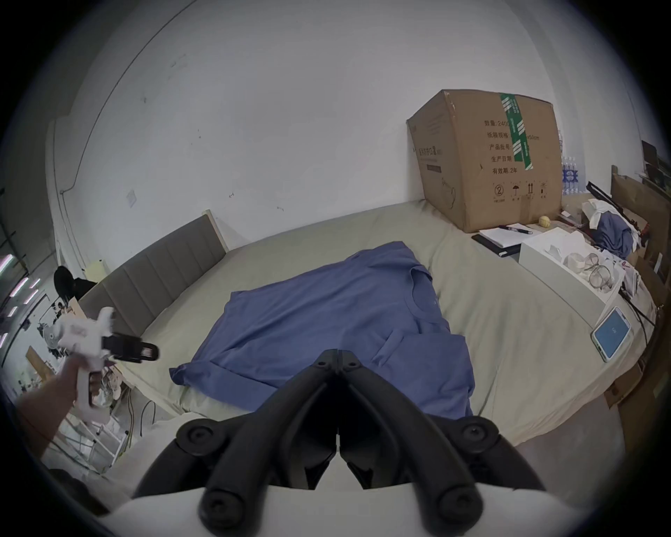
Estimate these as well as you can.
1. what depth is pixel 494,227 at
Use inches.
around 21.8 inches
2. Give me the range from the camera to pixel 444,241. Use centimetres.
around 60.8 centimetres
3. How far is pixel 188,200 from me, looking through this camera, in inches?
around 53.6 inches
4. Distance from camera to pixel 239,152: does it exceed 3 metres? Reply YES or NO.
NO
